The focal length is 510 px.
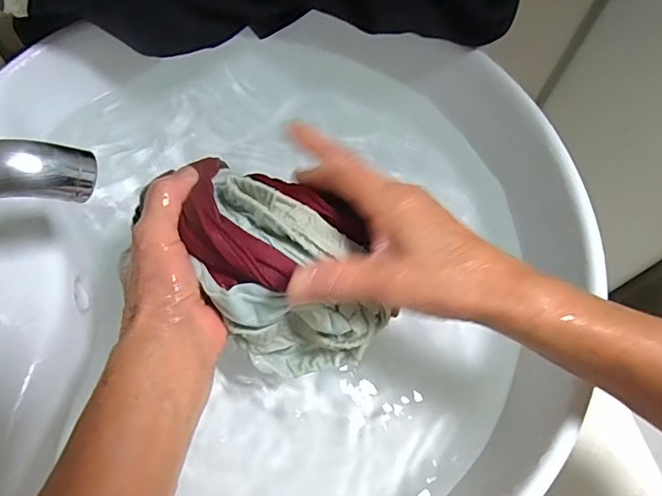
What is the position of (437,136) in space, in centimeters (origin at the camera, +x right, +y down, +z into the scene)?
(9.4, -9.8, 44.7)

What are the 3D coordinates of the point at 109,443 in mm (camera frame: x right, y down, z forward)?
(-101, 89, 233)

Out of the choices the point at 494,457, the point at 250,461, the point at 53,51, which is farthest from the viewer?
the point at 53,51

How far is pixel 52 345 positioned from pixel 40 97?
0.663ft

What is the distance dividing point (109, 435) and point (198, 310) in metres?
0.08

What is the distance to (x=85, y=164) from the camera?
251mm

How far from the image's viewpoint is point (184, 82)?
459 mm

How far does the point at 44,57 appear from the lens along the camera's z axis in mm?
391

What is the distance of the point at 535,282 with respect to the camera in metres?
0.25

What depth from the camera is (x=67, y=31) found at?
0.40 m

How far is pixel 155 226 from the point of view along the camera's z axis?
27.7 centimetres

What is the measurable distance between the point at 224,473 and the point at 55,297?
162mm

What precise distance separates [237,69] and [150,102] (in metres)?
0.08

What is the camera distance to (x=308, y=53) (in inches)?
18.25

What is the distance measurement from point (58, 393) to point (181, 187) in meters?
0.15

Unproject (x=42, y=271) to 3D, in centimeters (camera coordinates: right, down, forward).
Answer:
(-18.3, 1.5, 32.3)

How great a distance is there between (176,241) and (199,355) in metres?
0.06

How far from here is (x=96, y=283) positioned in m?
0.37

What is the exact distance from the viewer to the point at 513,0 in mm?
354

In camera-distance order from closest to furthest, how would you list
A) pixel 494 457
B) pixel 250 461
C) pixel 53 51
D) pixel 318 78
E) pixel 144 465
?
pixel 144 465
pixel 494 457
pixel 250 461
pixel 53 51
pixel 318 78

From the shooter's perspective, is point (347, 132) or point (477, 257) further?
point (347, 132)

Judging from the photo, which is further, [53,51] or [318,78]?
[318,78]

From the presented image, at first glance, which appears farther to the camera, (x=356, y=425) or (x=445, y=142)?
(x=445, y=142)
